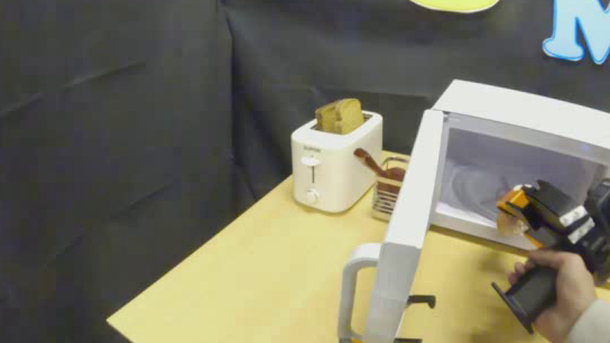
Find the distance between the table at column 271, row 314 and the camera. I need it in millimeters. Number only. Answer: 490
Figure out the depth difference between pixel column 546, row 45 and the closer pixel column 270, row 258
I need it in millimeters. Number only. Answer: 162
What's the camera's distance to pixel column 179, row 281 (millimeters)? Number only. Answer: 549
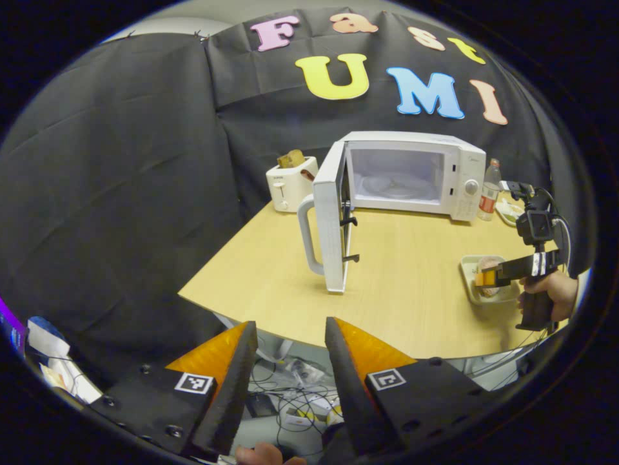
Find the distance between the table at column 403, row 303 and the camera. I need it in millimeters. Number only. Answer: 359
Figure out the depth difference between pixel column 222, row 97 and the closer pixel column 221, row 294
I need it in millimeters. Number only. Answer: 399
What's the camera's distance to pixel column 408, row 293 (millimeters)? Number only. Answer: 379
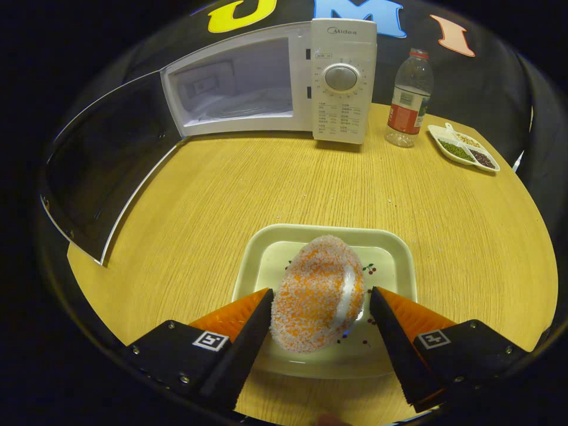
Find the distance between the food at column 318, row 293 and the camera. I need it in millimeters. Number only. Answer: 110
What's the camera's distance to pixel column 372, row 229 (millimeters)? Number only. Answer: 158
